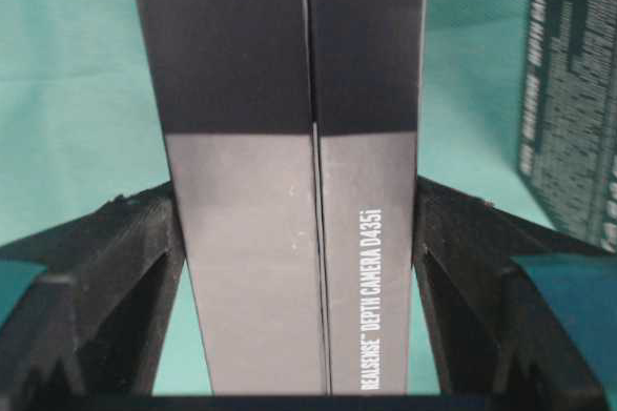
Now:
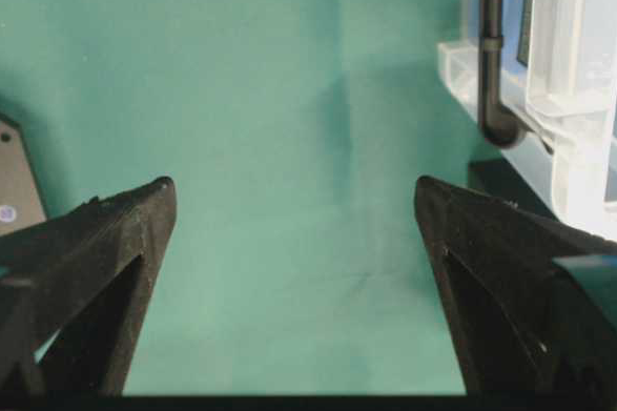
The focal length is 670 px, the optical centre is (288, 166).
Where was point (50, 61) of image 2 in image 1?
out of view
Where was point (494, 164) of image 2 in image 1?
out of view
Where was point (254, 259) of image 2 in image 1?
out of view
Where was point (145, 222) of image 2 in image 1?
on the gripper
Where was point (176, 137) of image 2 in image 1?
out of view
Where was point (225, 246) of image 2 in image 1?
out of view
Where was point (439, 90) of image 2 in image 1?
out of view
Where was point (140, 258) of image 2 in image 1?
on the gripper
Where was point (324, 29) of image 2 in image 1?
out of view
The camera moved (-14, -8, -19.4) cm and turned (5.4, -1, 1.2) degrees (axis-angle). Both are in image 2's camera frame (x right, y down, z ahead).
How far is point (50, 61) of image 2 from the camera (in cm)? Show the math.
Same point in image 1: out of view, so can't triangulate
Depth ≈ 36.0 cm
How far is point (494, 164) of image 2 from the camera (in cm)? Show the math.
Same point in image 1: out of view, so can't triangulate
Depth ≈ 41.7 cm
